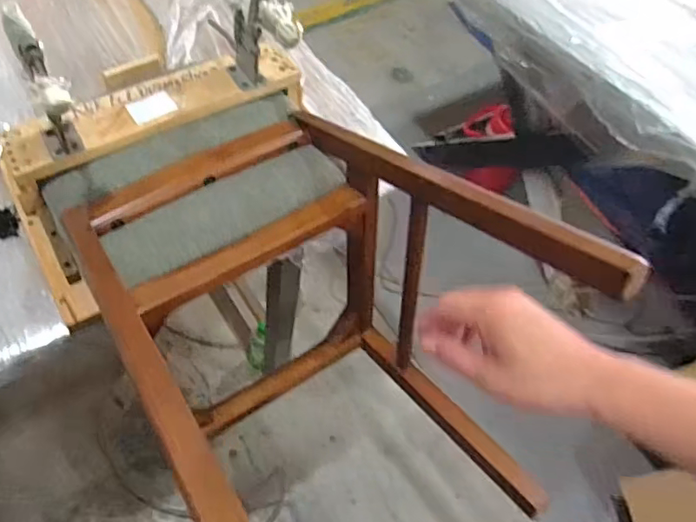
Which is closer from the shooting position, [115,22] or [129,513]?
[115,22]

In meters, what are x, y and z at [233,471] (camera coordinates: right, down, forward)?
(-0.295, 0.523, 1.389)

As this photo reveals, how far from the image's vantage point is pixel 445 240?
1769 mm

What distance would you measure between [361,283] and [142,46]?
0.66 meters

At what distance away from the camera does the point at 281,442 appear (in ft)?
4.65

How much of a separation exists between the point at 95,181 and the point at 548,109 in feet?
4.18

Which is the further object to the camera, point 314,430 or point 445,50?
point 445,50

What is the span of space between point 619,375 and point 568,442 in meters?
1.19

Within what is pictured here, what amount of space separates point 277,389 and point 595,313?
3.419 feet

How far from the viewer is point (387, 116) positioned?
7.286ft

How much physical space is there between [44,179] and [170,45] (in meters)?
0.44

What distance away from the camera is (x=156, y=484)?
1276mm

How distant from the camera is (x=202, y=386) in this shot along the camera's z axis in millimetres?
1481

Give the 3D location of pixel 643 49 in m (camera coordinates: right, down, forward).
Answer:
(0.610, -0.452, 1.281)

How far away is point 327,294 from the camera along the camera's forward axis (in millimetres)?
1619

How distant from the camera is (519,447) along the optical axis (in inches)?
62.25

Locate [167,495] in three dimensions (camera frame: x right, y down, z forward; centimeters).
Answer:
(-42.8, 54.6, 127.4)

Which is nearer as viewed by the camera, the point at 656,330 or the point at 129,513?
the point at 129,513

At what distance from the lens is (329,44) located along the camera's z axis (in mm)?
2608

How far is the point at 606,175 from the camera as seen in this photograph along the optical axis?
75.96 inches

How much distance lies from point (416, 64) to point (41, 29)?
1.67 meters

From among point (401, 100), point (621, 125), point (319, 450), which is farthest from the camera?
point (401, 100)

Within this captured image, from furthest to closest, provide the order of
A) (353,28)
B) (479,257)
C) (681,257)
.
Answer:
(353,28)
(681,257)
(479,257)
